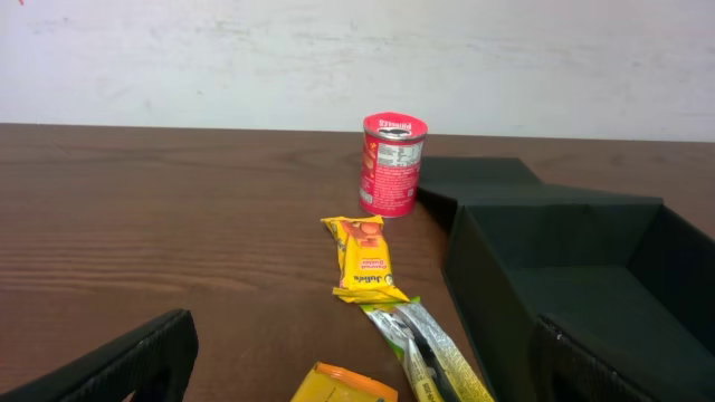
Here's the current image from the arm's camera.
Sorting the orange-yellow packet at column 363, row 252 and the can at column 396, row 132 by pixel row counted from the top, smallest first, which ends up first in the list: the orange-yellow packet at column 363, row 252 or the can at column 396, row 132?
The can.
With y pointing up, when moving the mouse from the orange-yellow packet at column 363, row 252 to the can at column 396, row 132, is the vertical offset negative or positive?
Positive.
